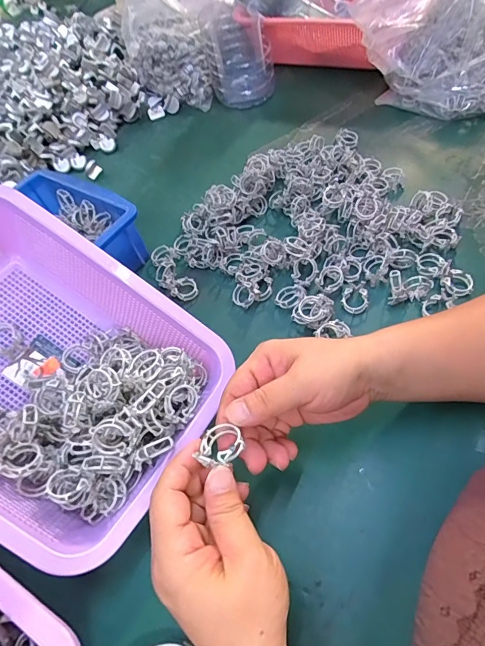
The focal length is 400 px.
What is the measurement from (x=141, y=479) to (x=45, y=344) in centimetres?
15.7

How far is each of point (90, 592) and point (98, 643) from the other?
3.4cm

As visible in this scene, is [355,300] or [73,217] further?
[73,217]

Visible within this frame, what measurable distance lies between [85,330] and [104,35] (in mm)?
599

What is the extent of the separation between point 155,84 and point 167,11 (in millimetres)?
120

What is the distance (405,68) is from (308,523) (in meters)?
0.59

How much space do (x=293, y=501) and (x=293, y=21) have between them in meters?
0.66

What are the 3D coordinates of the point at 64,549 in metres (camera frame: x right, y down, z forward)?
(-0.116, 0.149, 0.273)

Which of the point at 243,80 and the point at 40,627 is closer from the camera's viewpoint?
the point at 40,627

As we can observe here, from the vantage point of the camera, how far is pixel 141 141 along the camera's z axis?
644mm

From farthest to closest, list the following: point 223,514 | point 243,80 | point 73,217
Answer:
point 243,80 → point 73,217 → point 223,514

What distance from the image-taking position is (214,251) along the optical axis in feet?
1.52

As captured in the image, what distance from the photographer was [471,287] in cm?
37.9

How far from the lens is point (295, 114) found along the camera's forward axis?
0.63 m

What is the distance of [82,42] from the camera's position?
69.6 cm

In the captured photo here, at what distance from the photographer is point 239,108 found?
2.118ft

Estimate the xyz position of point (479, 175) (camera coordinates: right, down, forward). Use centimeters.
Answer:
(29.2, -18.2, 47.5)

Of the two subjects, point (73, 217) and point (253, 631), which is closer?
point (253, 631)

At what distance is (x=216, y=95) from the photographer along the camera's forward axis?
654mm

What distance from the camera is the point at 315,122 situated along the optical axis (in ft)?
1.94

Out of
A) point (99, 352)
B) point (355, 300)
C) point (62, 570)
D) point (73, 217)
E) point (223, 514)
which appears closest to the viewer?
point (223, 514)

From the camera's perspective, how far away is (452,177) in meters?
0.48

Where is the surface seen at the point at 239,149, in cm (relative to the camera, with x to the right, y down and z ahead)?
(-0.3, -25.9, 60.2)
